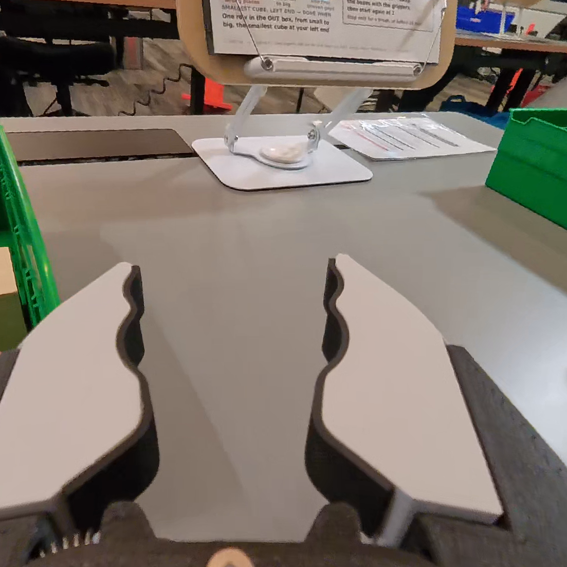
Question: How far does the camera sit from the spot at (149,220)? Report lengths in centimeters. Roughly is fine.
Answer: 41 cm.

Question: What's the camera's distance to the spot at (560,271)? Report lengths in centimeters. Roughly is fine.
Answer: 47 cm.

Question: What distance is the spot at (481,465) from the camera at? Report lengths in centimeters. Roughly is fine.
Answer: 7 cm.

